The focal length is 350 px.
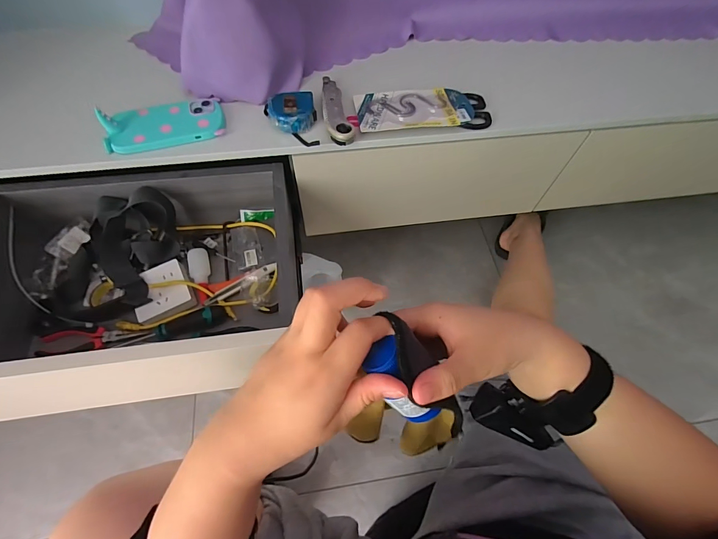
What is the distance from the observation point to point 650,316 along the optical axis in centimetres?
90.5

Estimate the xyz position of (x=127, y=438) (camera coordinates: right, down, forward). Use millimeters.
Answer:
(-500, 365, 756)

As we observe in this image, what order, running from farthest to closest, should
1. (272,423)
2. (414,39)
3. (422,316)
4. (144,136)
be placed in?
(414,39) → (144,136) → (422,316) → (272,423)

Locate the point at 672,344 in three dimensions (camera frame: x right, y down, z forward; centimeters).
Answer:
(78.0, 18.7, 87.2)

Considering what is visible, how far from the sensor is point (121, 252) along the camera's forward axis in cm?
58.0

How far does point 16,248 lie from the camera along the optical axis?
544 mm

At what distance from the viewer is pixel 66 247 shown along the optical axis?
1.924 ft

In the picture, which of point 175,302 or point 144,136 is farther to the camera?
point 175,302

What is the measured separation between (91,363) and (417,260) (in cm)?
77.0

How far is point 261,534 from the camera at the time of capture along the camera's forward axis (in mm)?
314

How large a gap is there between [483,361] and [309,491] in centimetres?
62.5

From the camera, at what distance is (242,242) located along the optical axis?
0.631 m

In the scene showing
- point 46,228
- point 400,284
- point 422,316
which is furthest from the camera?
point 400,284

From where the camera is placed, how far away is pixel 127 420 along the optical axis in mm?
762

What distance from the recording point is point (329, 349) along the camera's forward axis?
21.2 cm

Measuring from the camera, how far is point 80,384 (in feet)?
2.090

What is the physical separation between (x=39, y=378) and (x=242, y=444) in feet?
1.956

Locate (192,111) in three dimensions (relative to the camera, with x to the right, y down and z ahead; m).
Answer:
(-0.249, -0.237, 0.525)

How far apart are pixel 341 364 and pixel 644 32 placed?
90.0 cm

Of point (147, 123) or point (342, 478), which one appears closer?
point (147, 123)

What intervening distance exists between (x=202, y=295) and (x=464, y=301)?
0.671 m

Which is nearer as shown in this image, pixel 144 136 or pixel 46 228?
pixel 144 136

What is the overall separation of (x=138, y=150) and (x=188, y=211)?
149 mm
